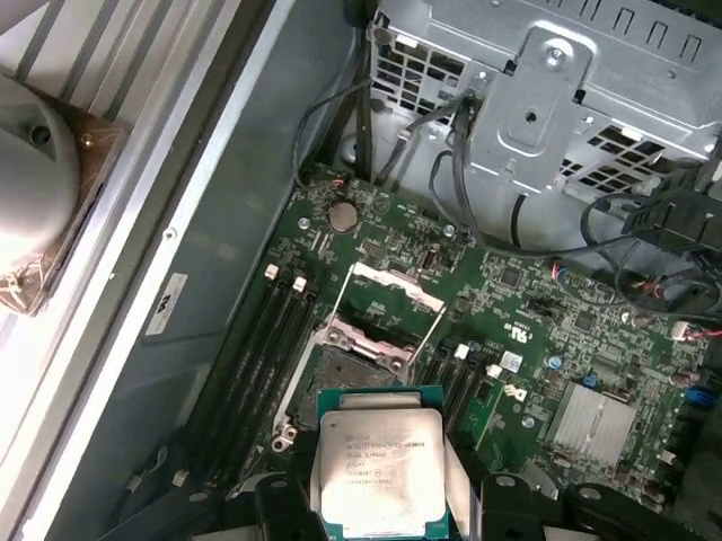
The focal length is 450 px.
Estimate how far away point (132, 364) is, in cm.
19.3
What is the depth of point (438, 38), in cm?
23.9
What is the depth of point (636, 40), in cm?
23.4
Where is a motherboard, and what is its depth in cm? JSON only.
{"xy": [369, 293], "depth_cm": 30.9}
